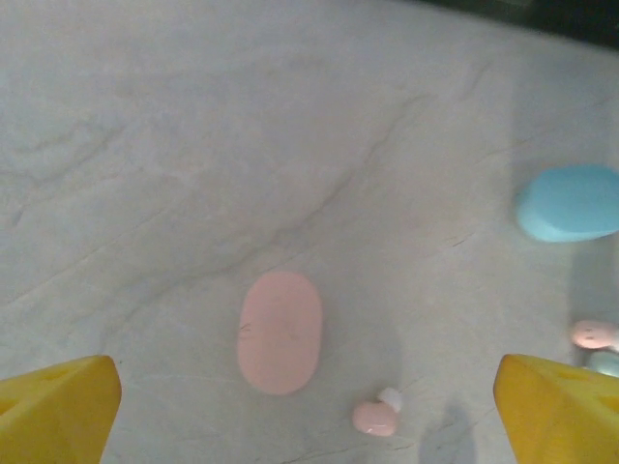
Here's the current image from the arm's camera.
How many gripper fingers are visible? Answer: Two
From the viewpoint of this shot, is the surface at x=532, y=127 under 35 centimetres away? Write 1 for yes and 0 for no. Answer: 1
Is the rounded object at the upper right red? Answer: No, it's light blue.
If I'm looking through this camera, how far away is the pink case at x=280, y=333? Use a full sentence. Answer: From the viewpoint of this photo, the pink case at x=280, y=333 is 18.5 centimetres away.
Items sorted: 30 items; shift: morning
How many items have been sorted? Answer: 30 items
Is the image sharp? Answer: No, it looks soft and a bit hazy.
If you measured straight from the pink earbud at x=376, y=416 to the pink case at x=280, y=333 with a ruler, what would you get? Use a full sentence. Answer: The straight-line distance between the pink earbud at x=376, y=416 and the pink case at x=280, y=333 is 6.3 centimetres.
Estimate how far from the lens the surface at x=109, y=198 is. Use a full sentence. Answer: The camera's distance to the surface at x=109, y=198 comes out to 23.5 centimetres.
